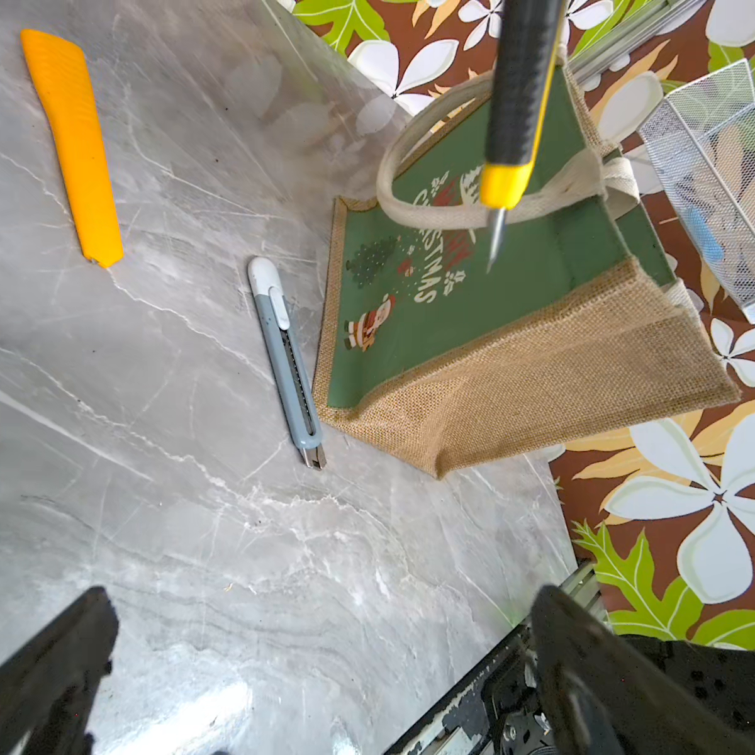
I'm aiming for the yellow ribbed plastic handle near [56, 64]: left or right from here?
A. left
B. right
A.
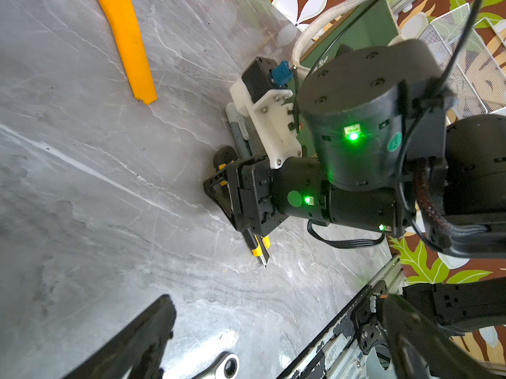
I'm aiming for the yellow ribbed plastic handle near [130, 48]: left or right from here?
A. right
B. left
B.
